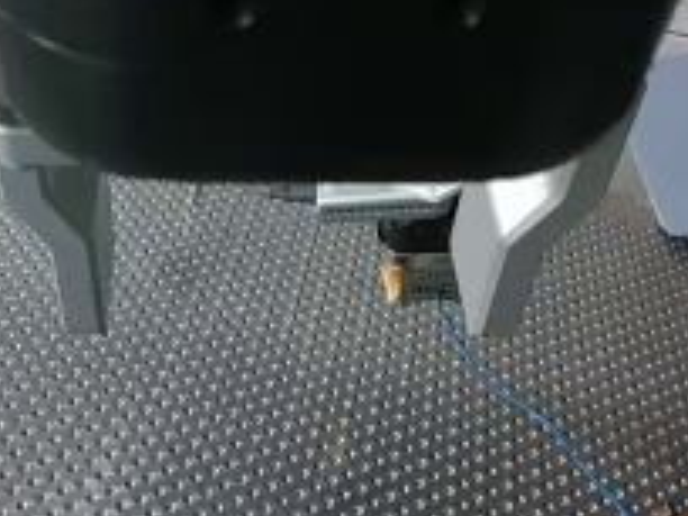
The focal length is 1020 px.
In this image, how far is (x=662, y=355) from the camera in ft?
3.007

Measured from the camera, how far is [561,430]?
80.8 centimetres

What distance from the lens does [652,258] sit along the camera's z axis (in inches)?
41.16

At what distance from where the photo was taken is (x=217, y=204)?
0.964 metres

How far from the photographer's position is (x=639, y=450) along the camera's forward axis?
808 mm

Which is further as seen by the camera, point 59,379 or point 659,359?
point 659,359

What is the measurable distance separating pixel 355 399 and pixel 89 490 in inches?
8.76

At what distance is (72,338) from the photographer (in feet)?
2.515

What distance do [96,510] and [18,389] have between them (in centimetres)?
12.2

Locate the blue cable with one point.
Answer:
[534, 413]

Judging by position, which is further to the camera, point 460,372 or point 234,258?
point 234,258

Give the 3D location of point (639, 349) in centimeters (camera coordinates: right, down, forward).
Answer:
(24.9, 7.8, 91.6)

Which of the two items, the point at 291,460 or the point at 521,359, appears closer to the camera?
the point at 291,460

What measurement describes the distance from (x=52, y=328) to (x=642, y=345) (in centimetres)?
50.2

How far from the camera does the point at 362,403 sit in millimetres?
782

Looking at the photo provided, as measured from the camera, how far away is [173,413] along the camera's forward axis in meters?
0.727

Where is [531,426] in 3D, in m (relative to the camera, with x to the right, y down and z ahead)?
(0.140, 0.128, 0.803)

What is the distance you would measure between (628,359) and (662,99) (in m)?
0.546
